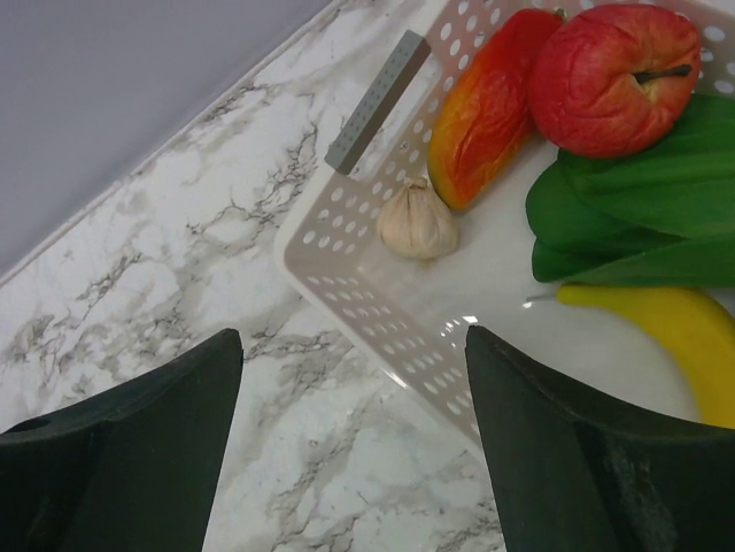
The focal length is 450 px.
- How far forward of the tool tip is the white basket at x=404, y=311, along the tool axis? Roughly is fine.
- The white basket is 10 centimetres ahead.
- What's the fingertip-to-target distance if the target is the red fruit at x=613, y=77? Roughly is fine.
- Looks like 15 centimetres.
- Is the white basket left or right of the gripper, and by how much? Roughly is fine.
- Maybe 3 centimetres to the right.
